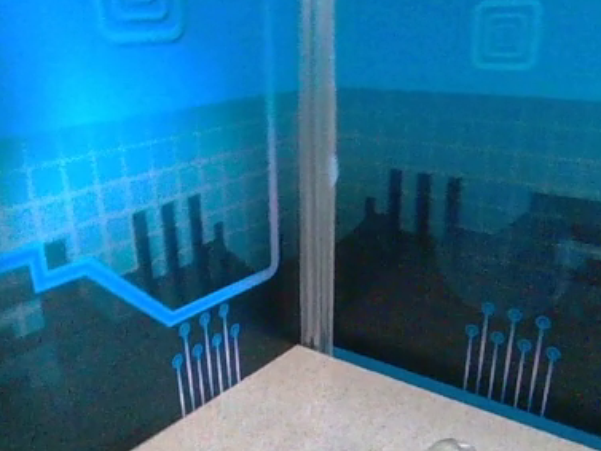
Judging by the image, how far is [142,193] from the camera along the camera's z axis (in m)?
0.707

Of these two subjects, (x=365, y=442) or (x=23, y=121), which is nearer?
(x=23, y=121)

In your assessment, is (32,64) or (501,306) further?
(501,306)

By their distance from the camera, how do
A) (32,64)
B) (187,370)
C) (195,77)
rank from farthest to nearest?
(187,370), (195,77), (32,64)

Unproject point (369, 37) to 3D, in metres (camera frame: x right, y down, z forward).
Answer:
(0.089, -0.244, 0.840)

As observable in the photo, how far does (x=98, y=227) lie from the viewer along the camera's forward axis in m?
0.666

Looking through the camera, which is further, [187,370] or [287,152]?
[287,152]

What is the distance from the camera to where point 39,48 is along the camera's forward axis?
0.584m

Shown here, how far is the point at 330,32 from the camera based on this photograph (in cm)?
86.9

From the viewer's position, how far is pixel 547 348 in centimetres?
79.9

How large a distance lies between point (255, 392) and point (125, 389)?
0.211 meters

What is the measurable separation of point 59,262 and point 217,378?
0.317 metres

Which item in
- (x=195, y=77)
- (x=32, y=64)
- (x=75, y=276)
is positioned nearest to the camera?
(x=32, y=64)

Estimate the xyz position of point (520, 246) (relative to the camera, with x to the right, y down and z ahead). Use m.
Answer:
(0.276, 0.027, 0.789)

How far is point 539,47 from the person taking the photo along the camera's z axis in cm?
71.9

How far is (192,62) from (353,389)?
0.489 m

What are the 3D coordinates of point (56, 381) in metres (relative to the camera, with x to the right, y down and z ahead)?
(-0.264, 0.169, 0.648)

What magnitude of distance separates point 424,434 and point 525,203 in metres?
0.315

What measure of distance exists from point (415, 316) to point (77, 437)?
49.5 cm

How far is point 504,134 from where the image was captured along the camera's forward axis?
76.8 centimetres

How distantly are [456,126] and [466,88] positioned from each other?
0.157 feet

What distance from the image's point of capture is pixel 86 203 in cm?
65.0

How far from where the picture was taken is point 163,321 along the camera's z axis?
76.3 centimetres
